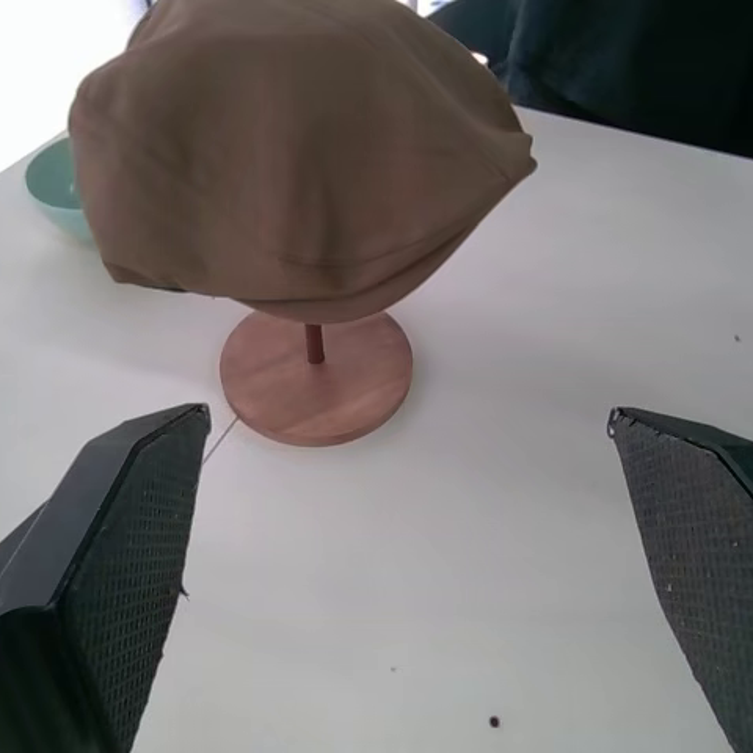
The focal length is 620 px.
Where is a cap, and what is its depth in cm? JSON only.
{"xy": [298, 157], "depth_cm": 24.5}
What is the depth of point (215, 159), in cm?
25.3
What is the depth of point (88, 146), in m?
0.261
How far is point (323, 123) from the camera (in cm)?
24.4
